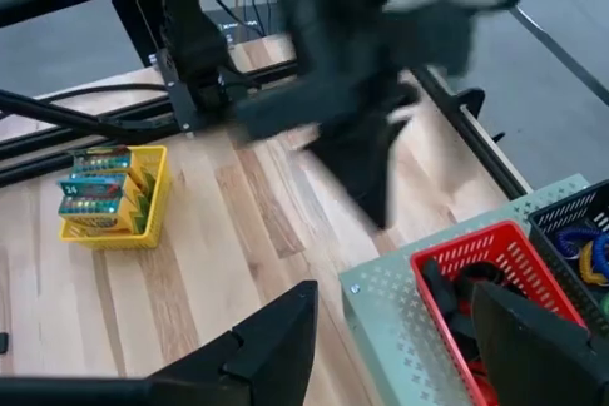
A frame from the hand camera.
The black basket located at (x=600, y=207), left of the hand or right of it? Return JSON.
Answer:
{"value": "right"}
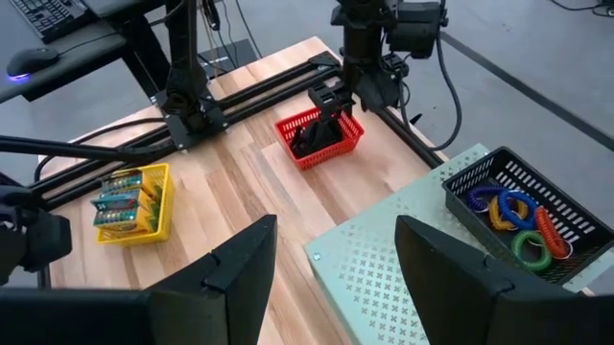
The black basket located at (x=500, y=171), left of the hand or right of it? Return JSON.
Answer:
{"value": "right"}
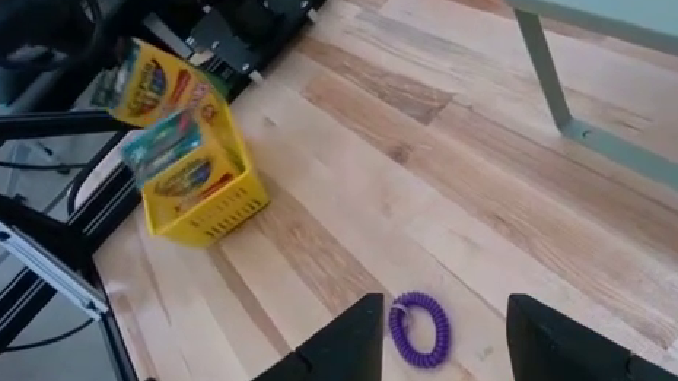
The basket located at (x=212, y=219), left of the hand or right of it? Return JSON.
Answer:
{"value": "left"}
